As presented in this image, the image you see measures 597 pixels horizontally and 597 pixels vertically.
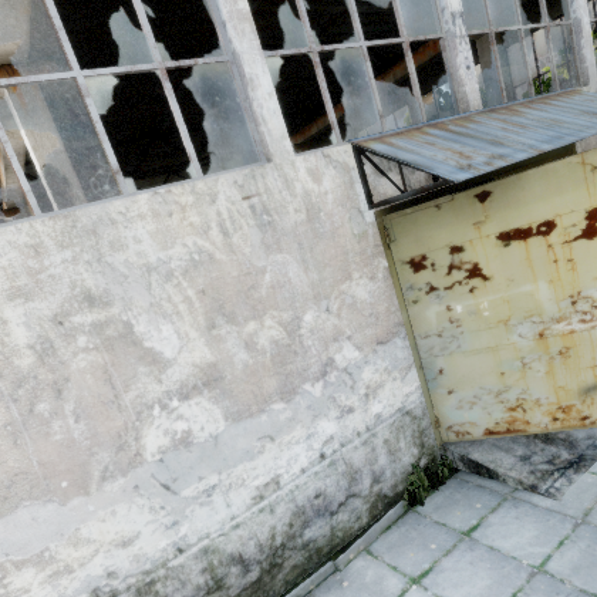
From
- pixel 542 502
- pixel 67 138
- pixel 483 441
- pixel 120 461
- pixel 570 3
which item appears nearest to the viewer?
pixel 120 461

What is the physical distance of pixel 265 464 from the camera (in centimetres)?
574

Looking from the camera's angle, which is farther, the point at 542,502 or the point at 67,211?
the point at 542,502

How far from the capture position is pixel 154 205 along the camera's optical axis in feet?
17.1

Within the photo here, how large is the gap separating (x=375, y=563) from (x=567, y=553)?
2327mm

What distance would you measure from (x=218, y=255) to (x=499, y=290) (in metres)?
4.02

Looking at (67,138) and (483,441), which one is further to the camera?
(67,138)

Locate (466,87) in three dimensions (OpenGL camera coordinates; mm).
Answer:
(2831, 3478, -8112)

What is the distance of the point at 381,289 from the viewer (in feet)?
22.7

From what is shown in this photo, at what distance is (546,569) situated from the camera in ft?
16.1

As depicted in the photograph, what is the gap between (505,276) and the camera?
6.53 meters

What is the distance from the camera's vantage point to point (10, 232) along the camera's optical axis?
4.49m

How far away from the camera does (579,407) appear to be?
6.57 meters

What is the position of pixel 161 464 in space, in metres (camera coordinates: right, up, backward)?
(-1.58, -1.92, -5.05)

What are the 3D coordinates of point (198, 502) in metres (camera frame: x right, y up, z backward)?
(-1.21, -2.48, -5.24)

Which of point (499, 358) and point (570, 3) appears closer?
point (499, 358)

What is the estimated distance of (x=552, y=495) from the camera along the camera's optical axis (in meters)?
6.01

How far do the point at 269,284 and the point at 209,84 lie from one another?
43.5 feet

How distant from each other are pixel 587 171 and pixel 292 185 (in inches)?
146

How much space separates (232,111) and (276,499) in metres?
18.3

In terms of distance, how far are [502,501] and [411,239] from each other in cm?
401

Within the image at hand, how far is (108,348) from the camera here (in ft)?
15.9

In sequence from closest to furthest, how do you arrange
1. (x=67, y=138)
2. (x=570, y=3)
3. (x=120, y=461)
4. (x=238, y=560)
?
(x=120, y=461) < (x=238, y=560) < (x=570, y=3) < (x=67, y=138)
